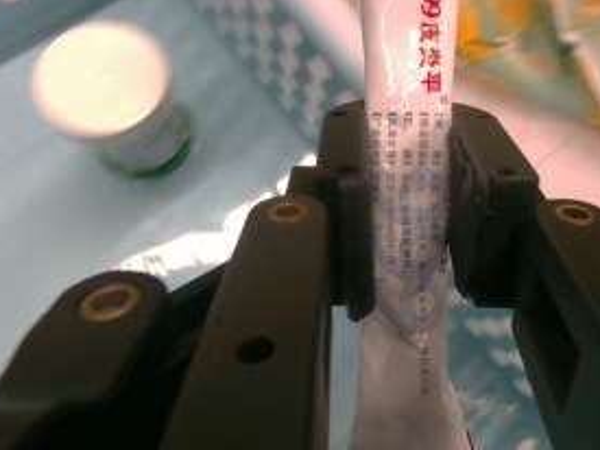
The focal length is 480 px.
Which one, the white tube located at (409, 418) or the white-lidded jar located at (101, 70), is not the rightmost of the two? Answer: The white-lidded jar.
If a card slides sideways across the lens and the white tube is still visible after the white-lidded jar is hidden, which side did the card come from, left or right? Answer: Left.
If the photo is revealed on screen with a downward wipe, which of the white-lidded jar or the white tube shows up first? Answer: The white-lidded jar.
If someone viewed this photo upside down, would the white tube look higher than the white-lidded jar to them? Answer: Yes.
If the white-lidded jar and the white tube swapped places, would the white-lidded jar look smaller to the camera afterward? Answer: No.
